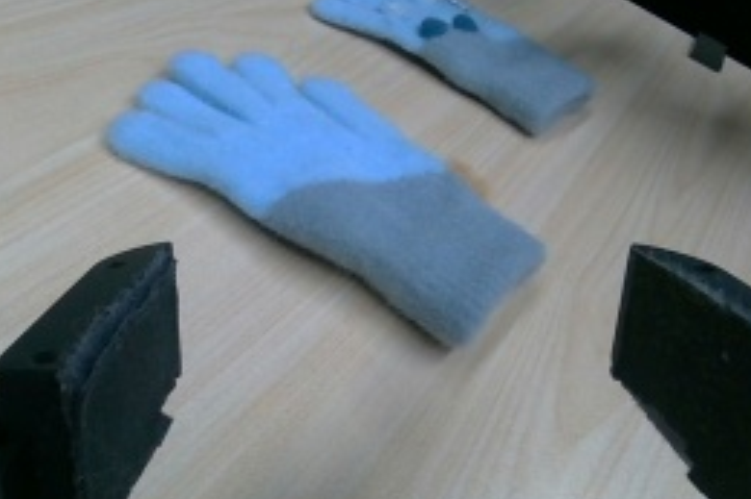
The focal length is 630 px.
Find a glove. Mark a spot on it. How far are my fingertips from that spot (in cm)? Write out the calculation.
Where the fingertips would meet: pixel (397, 284), depth ≈ 11.4 cm
Glove: pixel (278, 142), depth ≈ 19.7 cm
Ahead = object depth - fingertip depth = 19.7 - 11.4 = 8.3 cm
Right of the fingertips ≈ -3.0 cm
Down from the fingertips ≈ -3.9 cm
Straight-line distance = √(ahead² + right² + down²) = √(8.3² + (-3.0)² + (-3.9)²) = 9.6 cm
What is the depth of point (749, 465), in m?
0.07
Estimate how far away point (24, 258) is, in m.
0.15
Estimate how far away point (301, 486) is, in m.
0.14
